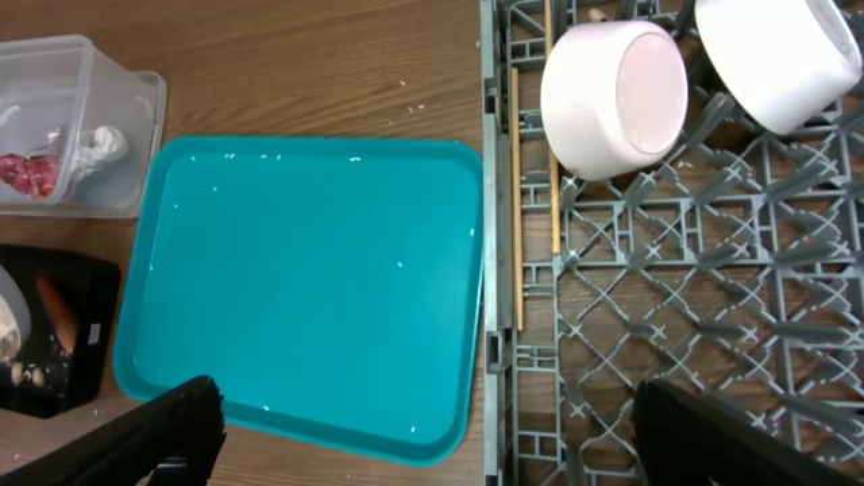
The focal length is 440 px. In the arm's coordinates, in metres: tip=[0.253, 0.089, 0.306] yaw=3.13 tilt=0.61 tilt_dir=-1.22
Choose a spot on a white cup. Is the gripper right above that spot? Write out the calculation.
White cup: pixel (613, 89)
Going straight down, the gripper lands at: (510, 330)
Error right in the picture ~ 0.074 m
Error up in the picture ~ 0.157 m
Picture right, in the arm's axes = (cos(yaw), sin(yaw)) = (cos(3.13), sin(3.13)) = (-1.000, 0.012)
Picture up, in the arm's axes = (-sin(yaw), cos(yaw)) = (-0.012, -1.000)
Move = error right * picture right + error up * picture up = 0.074 * (-1.000, 0.012) + 0.157 * (-0.012, -1.000) = (-0.076, -0.156) m
New position = tip + move = (0.253, 0.089) + (-0.076, -0.156) = (0.177, -0.067) m
Distance to move = sqrt((-0.076)**2 + (-0.156)**2) = 0.174 m
Lined up (within 0.02 m)? 0.174 >= 0.02, so no
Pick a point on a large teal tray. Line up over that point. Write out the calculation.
Large teal tray: pixel (307, 265)
Going straight down, the gripper lands at: (510, 330)
Error right in the picture ~ -0.213 m
Error up in the picture ~ 0.061 m
Picture right, in the arm's axes = (cos(yaw), sin(yaw)) = (cos(3.13), sin(3.13)) = (-1.000, 0.012)
Picture up, in the arm's axes = (-sin(yaw), cos(yaw)) = (-0.012, -1.000)
Move = error right * picture right + error up * picture up = -0.213 * (-1.000, 0.012) + 0.061 * (-0.012, -1.000) = (0.212, -0.064) m
New position = tip + move = (0.253, 0.089) + (0.212, -0.064) = (0.465, 0.025) m
Distance to move = sqrt(0.212**2 + (-0.064)**2) = 0.221 m
Lined up to begin with (within 0.02 m)? 0.221 >= 0.02, so no
